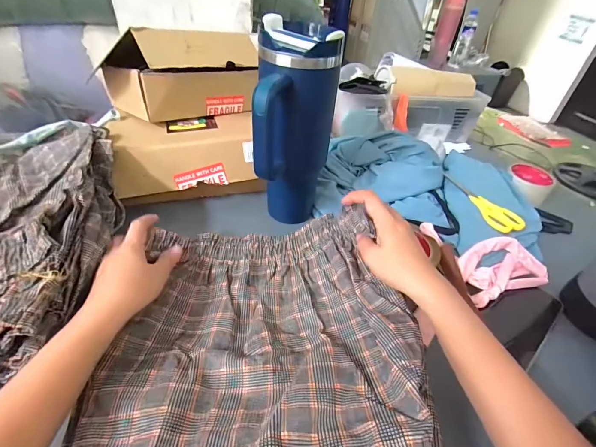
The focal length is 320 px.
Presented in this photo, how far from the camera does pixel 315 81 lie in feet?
1.24

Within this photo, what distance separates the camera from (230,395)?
0.28m

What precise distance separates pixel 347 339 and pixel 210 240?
0.21m

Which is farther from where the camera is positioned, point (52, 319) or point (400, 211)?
point (400, 211)

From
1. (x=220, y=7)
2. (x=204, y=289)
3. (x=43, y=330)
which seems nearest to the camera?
(x=43, y=330)

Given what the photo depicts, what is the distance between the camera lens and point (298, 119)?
0.40m

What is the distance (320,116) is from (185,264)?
0.25m

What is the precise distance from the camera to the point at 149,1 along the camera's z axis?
2.410ft

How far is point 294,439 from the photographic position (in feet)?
0.73

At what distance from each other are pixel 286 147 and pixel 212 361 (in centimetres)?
26.0

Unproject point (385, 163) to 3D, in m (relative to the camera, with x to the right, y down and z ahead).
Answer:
(0.153, -0.104, 0.551)

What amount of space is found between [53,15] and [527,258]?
1.36 m

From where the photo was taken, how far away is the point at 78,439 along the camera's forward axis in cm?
24.4

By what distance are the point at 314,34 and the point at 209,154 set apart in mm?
228

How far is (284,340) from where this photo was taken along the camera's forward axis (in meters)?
0.32

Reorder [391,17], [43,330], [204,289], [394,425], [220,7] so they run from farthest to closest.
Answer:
[391,17] → [220,7] → [204,289] → [43,330] → [394,425]

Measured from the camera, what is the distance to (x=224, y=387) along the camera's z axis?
0.929 ft

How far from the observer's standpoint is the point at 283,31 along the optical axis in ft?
1.27

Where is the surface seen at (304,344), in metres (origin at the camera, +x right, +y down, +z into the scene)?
(0.008, 0.122, 0.319)

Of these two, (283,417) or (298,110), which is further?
(298,110)

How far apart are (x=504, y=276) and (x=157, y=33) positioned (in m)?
0.59

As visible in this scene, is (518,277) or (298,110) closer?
(298,110)

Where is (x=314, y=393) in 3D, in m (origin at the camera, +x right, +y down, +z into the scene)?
(0.013, 0.135, 0.253)
